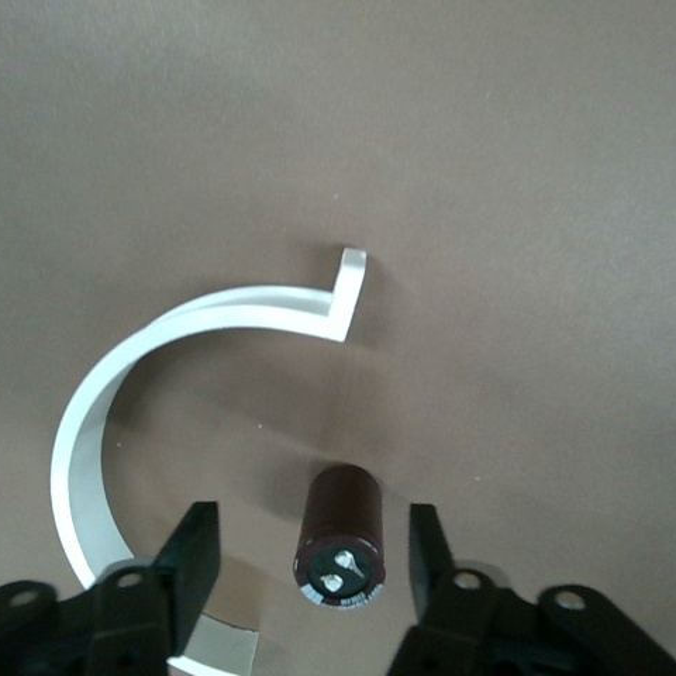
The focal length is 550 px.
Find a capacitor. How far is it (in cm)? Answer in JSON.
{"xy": [340, 571], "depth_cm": 16.9}
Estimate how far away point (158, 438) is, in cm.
21.1
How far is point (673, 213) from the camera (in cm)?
17.8
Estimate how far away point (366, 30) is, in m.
0.168
